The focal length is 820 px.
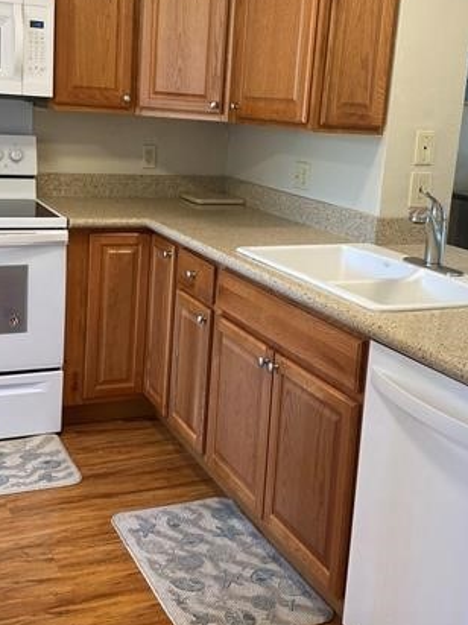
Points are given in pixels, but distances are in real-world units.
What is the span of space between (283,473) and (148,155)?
6.08ft

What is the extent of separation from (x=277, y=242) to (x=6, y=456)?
4.15 feet

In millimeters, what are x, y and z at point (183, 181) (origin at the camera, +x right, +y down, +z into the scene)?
(-234, -602, 3730)

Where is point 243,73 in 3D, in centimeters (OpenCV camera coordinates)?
(4, -88, 296)

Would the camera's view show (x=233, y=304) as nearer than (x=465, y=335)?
No

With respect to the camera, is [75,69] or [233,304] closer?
[233,304]

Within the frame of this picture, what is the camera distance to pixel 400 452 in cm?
178

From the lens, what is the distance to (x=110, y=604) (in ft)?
7.28

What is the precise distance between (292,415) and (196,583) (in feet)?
1.83

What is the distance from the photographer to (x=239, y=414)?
2533 mm

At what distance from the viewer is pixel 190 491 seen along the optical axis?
113 inches

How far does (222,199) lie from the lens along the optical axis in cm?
350

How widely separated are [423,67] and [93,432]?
1.86 m

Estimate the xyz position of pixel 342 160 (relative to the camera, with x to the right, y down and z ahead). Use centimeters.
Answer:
(39, -54, 290)

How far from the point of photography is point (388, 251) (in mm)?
2630

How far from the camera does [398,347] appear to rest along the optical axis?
1.72m

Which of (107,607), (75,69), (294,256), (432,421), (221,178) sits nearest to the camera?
(432,421)

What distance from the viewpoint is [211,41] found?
3.06 metres

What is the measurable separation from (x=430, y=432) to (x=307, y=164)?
5.44ft

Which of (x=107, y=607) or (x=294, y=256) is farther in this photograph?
(x=294, y=256)

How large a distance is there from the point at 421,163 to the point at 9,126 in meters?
1.69

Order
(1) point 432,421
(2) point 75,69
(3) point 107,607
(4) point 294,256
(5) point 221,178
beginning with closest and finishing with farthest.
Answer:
(1) point 432,421, (3) point 107,607, (4) point 294,256, (2) point 75,69, (5) point 221,178

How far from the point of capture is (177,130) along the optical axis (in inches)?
145
